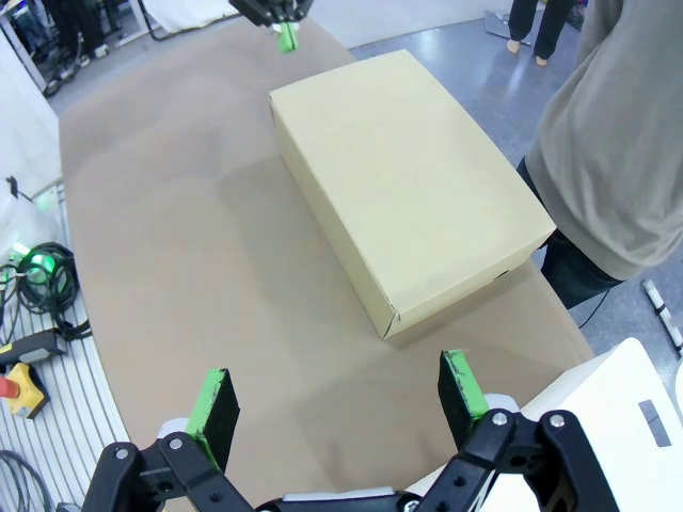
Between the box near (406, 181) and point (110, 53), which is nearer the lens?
box near (406, 181)
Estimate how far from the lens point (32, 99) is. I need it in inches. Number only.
49.1
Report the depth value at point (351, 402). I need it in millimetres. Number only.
434
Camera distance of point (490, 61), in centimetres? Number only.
203.8
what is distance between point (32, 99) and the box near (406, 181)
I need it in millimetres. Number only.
1843
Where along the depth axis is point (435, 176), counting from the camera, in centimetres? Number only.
41.5
